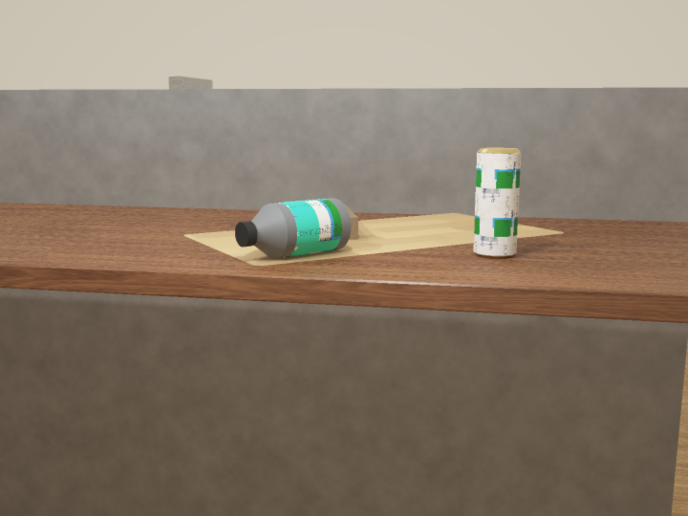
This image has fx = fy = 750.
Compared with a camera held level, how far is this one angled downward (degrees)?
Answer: 11
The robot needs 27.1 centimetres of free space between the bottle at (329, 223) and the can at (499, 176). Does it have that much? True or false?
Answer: False
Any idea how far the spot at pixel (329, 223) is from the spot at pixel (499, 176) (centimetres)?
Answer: 21.4
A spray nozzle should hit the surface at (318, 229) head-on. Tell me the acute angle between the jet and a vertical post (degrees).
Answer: 88
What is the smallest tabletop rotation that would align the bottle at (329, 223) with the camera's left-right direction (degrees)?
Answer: 40
